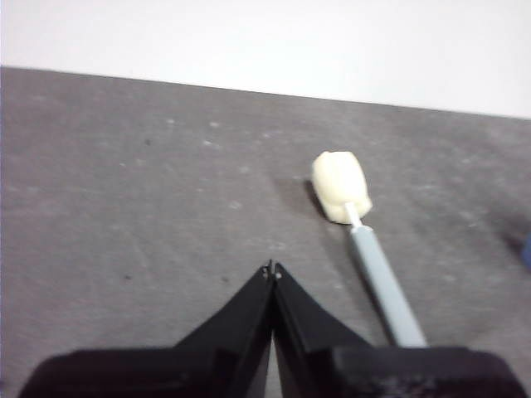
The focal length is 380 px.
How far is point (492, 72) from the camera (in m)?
0.838
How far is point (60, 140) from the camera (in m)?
0.450
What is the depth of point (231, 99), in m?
0.692
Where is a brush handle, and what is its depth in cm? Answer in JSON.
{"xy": [408, 335], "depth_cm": 26.6}
